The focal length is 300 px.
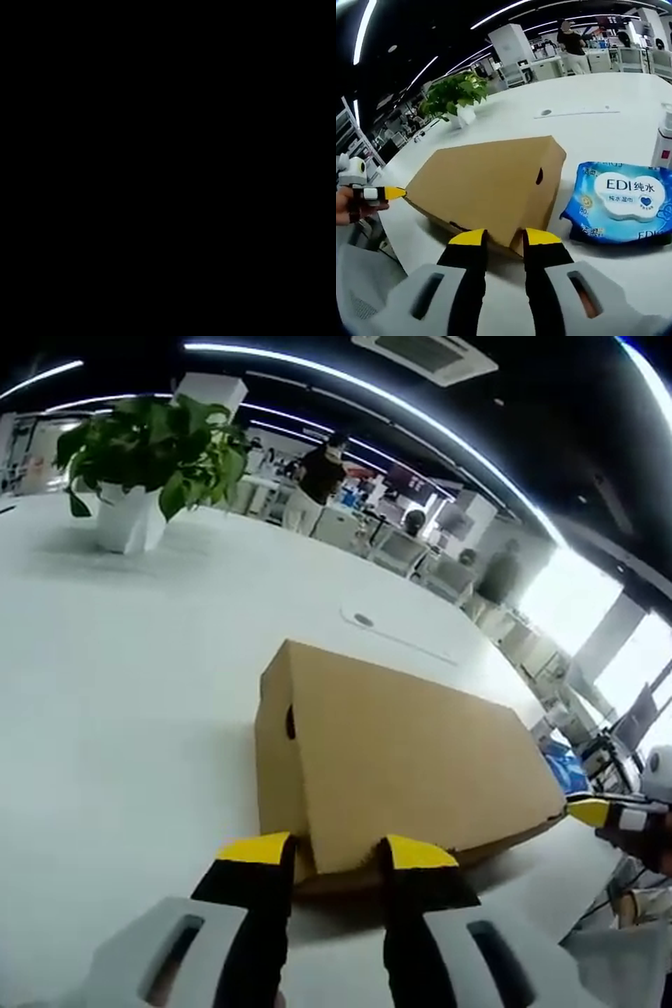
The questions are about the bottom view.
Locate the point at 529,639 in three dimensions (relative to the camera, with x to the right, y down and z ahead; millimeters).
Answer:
(2897, -557, 3724)

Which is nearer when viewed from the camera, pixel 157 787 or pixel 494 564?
pixel 157 787

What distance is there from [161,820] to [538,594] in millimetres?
5405

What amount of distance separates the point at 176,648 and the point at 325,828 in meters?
0.257

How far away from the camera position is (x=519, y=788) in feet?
0.599

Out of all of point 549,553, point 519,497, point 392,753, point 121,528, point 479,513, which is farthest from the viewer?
point 479,513

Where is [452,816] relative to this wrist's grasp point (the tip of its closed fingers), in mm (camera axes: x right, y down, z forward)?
(65, 16, 17)

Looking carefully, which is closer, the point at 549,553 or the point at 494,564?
the point at 494,564

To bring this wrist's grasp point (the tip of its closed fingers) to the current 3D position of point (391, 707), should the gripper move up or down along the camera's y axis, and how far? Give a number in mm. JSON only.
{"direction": "up", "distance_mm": 40}

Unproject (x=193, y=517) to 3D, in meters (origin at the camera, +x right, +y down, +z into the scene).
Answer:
(-0.394, -0.442, 0.675)

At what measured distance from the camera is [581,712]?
1.571m

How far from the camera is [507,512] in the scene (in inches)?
166.99

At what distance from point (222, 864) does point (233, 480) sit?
0.549 metres

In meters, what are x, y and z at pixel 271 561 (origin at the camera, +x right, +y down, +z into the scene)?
(-0.138, -0.241, 0.603)

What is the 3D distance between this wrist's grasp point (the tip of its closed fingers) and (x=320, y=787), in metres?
0.013

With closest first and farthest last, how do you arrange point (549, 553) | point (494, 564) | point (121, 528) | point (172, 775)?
point (172, 775) → point (121, 528) → point (494, 564) → point (549, 553)

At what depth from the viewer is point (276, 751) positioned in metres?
0.162

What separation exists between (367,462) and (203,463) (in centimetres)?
621.1

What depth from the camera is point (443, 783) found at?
15.1 cm

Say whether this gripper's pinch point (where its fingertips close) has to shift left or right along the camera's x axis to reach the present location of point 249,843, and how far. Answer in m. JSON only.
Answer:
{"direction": "left", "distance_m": 0.030}

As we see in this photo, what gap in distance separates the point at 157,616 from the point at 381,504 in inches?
128.03

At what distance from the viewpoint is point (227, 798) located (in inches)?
7.46

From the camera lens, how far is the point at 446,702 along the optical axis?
0.698 feet

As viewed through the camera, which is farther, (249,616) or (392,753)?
(249,616)

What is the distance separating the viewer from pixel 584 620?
3.248m

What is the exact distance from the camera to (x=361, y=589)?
0.718m

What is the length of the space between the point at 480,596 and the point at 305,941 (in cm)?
338.5
